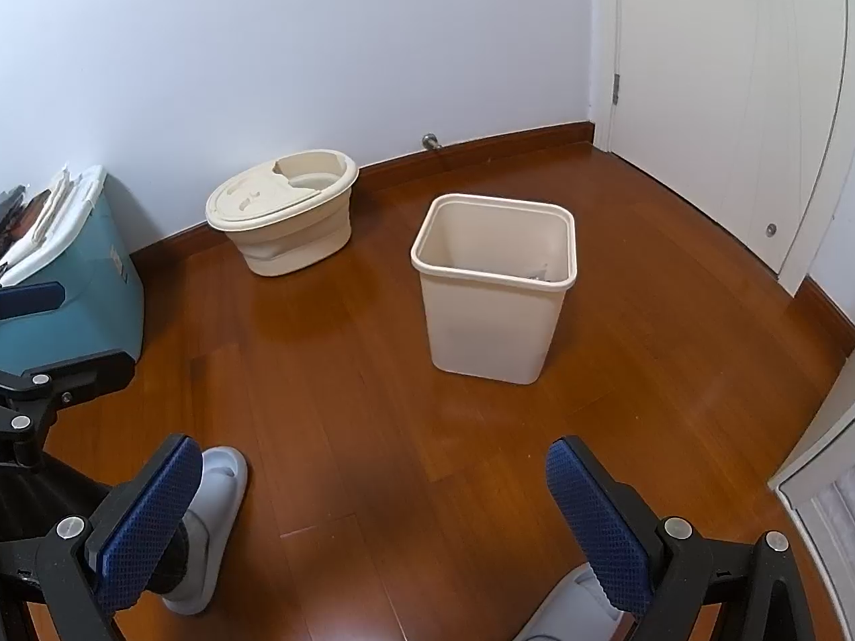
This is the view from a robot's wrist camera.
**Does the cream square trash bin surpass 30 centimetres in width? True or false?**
False

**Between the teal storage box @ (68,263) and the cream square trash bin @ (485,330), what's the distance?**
About 75.5 centimetres apart.

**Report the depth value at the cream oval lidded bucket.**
Looks like 83.4 centimetres.

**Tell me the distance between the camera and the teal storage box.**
Close to 61.9 centimetres.

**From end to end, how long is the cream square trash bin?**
close to 31.2 centimetres

